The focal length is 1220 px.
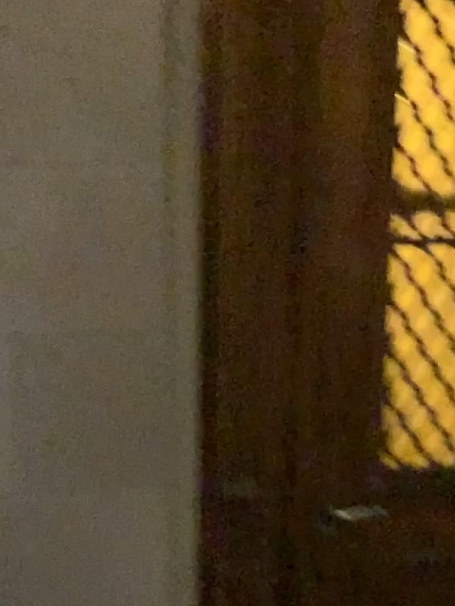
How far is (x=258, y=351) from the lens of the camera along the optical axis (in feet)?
8.70

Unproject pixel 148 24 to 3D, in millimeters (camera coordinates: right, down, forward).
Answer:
(-142, -496, 2257)

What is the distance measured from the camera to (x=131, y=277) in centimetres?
229

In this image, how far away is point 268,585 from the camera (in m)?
2.76

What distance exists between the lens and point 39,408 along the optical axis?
7.40 feet

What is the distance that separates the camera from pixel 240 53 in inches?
100

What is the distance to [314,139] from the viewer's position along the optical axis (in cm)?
263

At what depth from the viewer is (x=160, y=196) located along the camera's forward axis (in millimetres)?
2331

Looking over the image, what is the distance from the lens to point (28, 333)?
2241mm

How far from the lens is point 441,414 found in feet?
9.22
